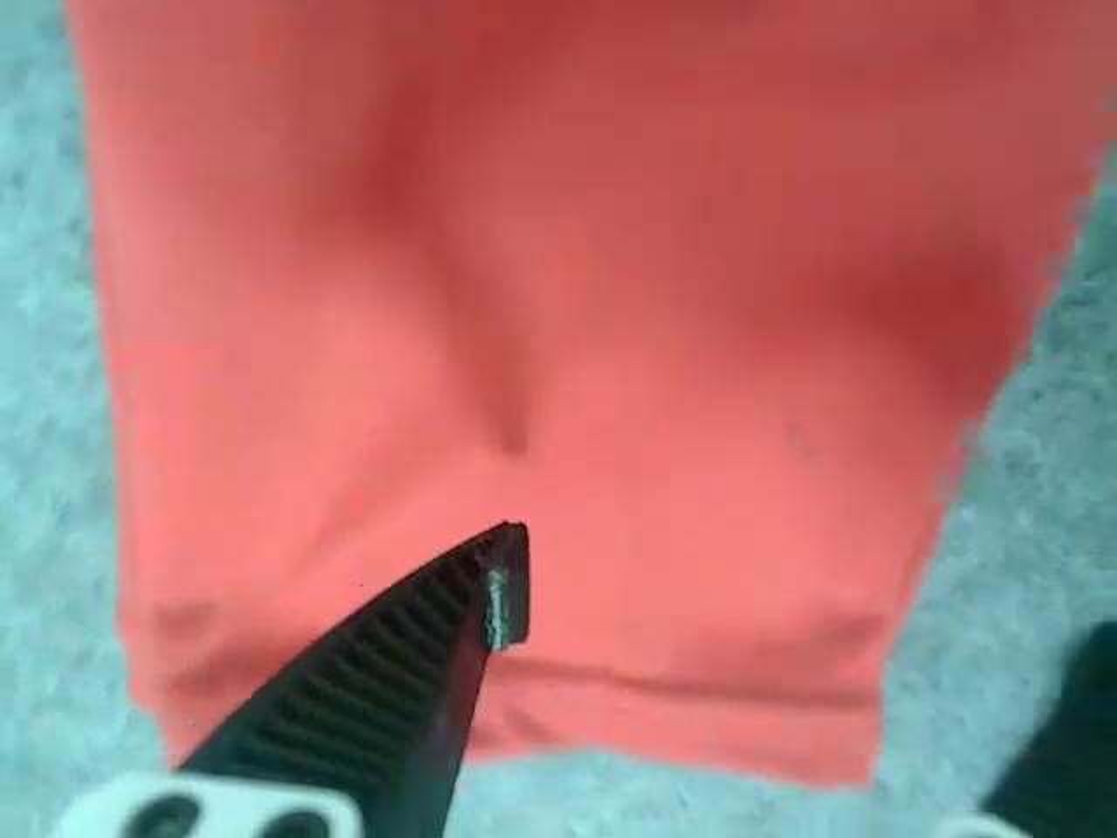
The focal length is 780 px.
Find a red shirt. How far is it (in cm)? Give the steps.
Position in the image: (522, 313)
Endpoints: (116, 418), (979, 418)
Span in the image = 979 - 116 = 863 px
Physical span ≈ 17.1 cm
Distance from the camera = focal length × physical span / span in the image = 780 × 17.1 / 863 = 15.5 cm
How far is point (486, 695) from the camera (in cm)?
18.8
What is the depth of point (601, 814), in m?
0.207
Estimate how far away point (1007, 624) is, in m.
0.178
